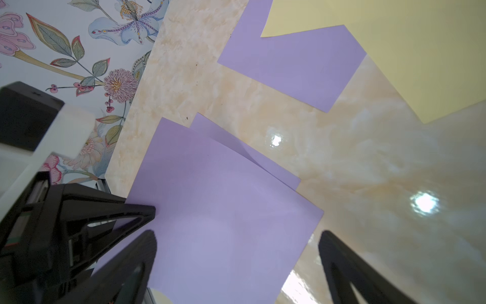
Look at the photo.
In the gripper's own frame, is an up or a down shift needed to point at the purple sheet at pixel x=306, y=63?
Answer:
Up
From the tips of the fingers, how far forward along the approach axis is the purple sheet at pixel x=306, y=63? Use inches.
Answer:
Approx. 5.7in
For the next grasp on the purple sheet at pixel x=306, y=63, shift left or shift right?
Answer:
Right
